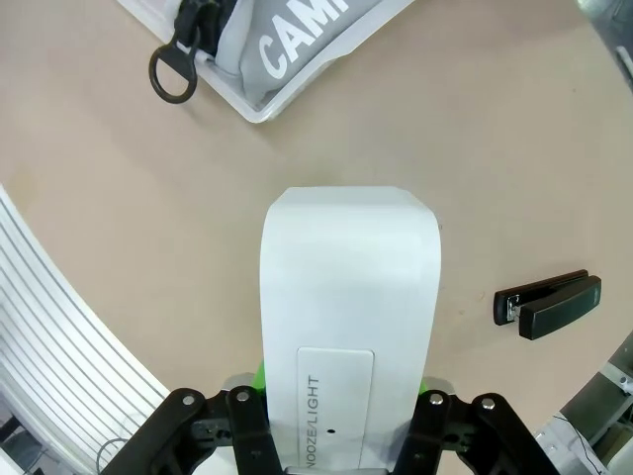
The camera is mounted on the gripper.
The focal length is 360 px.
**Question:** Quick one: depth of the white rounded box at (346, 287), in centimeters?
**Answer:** 8.9 cm

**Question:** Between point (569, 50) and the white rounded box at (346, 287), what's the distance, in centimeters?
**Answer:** 37.2 cm

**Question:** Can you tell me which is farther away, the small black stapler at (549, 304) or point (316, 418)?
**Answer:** the small black stapler at (549, 304)

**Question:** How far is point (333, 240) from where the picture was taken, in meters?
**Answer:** 0.087 m

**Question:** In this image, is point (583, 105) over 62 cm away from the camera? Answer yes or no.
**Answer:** no

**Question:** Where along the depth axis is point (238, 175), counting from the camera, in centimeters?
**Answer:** 28.1 cm

